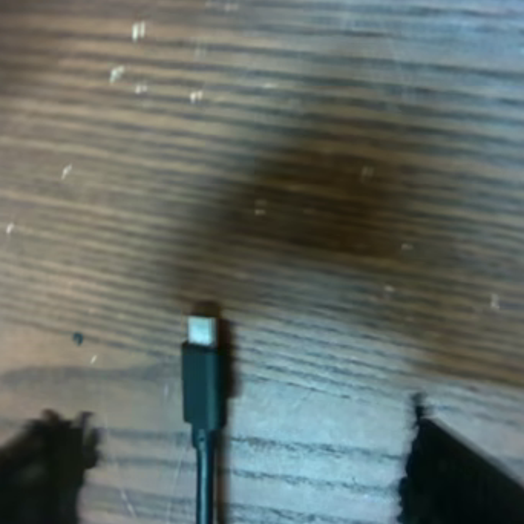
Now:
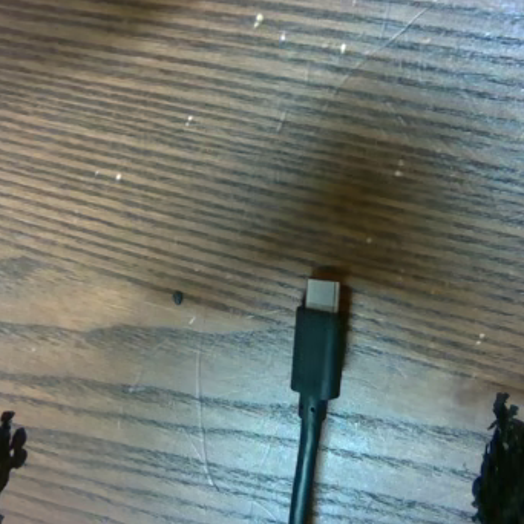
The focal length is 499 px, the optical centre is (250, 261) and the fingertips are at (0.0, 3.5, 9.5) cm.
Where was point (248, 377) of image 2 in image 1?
[152, 408]
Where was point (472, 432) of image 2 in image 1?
[356, 448]
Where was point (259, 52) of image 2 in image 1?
[121, 104]
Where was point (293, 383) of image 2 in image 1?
[185, 415]
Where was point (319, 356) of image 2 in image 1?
[203, 389]
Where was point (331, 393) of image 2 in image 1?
[219, 422]
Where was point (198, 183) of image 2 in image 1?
[82, 230]
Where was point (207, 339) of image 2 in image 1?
[110, 375]
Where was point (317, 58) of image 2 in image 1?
[174, 107]
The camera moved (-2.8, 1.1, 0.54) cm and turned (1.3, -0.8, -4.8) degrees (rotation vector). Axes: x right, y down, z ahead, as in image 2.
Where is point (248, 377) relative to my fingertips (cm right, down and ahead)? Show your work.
Same point in image 1: (152, 408)
Lens distortion: small
Without the rotation = (152, 408) rotated by (-1.3, 0.8, 4.8) degrees = (146, 411)
Shift in x = 146 - 248 = -102 px
Pixels from centre = 146 - 250 = -104 px
Depth = (focal length · move right - pixels from centre · move ahead) / shift = (499 · (-2.8) - (-104) · 0.54) / (-102) = (-1397.2 - (-56.16)) / (-102) = -1341.04 / (-102) = 13.1 cm
Right of the camera = (x - centre x) · depth / focal length = (248 - 250) · 13.1 / 499 = -0.1 cm
Down from the camera = (y - centre y) · depth / focal length = (377 - 261) · 13.1 / 499 = 3.0 cm
Offset = (right, down, depth) - fingertips = (-0.1, 3.0, 13.1) - (0.0, 3.5, 9.5) = (-0.1, -0.5, 3.6) cm
Would closing now pinch that exact spot? no
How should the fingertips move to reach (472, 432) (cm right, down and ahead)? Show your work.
Same point in image 1: (356, 448)
Lens distortion: small
Without the rotation = (356, 448) rotated by (-1.3, 0.8, 4.8) degrees = (348, 470)
Shift in x = 348 - 472 = -124 px
Pixels from centre = 348 - 250 = 98 px
Depth = (focal length · move right - pixels from centre · move ahead) / shift = (499 · (-2.8) - 98 · 0.54) / (-124) = (-1397.2 - 52.92) / (-124) = -1450.12 / (-124) = 11.7 cm
Right of the camera = (x - centre x) · depth / focal length = (472 - 250) · 11.7 / 499 = 5.2 cm
Down from the camera = (y - centre y) · depth / focal length = (432 - 261) · 11.7 / 499 = 4.0 cm
Offset = (right, down, depth) - fingertips = (5.2, 4.0, 11.7) - (0.0, 3.5, 9.5) = (5.2, 0.5, 2.2) cm
Would closing now pinch that exact spot? no
